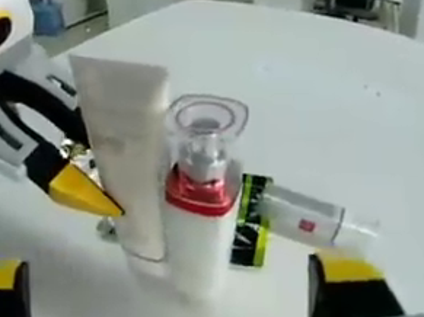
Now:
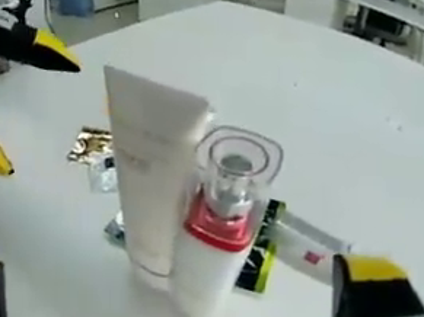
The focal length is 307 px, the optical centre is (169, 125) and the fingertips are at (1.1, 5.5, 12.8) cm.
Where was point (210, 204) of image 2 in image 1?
[187, 171]
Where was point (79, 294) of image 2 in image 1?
[79, 294]
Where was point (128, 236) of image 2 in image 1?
[119, 228]
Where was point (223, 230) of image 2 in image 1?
[204, 195]
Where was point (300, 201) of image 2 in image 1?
[289, 178]
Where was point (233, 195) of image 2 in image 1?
[207, 157]
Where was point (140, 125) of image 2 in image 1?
[106, 104]
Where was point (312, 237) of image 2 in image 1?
[304, 206]
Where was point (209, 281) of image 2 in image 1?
[200, 254]
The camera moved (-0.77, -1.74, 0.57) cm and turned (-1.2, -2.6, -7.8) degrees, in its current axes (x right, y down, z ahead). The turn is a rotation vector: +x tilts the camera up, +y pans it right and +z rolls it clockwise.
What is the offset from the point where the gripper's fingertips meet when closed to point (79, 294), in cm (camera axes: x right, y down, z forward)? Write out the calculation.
Match in image 1: (79, 294)
Lens distortion: too large to triangulate
Depth ≈ 22.6 cm
Right of the camera ≈ -7.7 cm
Down from the camera ≈ 14.5 cm
From the fingertips = (right, down, depth) - fingertips = (-7.7, 14.5, 22.6) - (1.1, 5.5, 12.8) = (-8.8, 9.0, 9.8) cm
Between the fingers? no
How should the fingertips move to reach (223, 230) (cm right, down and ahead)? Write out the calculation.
Match in image 1: (204, 195)
Lens distortion: too large to triangulate
Depth ≈ 14.2 cm
Right of the camera ≈ 2.7 cm
Down from the camera ≈ 5.1 cm
From the fingertips = (right, down, depth) - fingertips = (2.7, 5.1, 14.2) - (1.1, 5.5, 12.8) = (1.6, -0.4, 1.4) cm
Between the fingers? maybe
